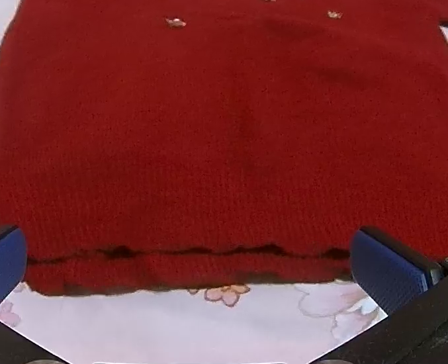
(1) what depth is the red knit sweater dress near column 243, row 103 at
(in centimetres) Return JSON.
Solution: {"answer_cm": 33.9}
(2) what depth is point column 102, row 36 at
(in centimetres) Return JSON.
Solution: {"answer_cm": 36.2}
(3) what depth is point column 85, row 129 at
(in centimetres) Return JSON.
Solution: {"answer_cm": 29.6}
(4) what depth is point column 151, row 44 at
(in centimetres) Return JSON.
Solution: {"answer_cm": 36.5}
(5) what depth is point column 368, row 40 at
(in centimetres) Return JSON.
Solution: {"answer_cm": 42.6}
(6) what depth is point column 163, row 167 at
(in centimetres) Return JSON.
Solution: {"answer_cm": 28.8}
